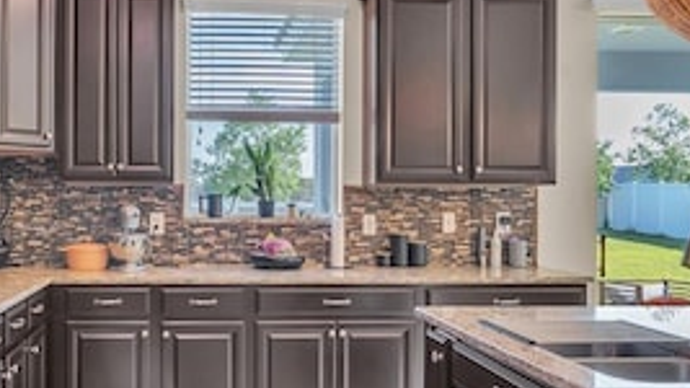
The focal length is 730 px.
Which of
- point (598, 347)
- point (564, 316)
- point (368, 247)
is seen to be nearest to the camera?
point (598, 347)

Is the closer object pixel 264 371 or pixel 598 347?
pixel 598 347

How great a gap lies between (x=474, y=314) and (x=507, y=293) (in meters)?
1.37

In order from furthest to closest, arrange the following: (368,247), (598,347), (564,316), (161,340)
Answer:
1. (368,247)
2. (161,340)
3. (564,316)
4. (598,347)

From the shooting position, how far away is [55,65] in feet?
12.0

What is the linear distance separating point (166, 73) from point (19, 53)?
77 cm

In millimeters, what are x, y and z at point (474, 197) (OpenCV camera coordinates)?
(729, 32, 4544)

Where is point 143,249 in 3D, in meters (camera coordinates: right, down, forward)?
(-1.15, 0.32, 3.98)

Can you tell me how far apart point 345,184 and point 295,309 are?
100 cm

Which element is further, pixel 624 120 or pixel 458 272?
pixel 624 120

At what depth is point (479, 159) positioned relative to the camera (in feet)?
13.7

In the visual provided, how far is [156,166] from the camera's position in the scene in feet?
12.5

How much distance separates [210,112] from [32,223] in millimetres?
1230

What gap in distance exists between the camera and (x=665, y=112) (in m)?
4.98

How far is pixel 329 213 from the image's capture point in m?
4.41

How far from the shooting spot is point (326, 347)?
366cm

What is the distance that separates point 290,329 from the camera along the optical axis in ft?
11.9

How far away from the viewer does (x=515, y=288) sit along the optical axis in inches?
152

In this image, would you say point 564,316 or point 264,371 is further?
point 264,371

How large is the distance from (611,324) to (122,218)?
2.69 metres

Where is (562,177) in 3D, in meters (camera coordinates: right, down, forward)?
(1.26, -0.09, 4.70)

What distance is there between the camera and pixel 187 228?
419 centimetres

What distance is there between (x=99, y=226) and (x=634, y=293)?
3277 mm
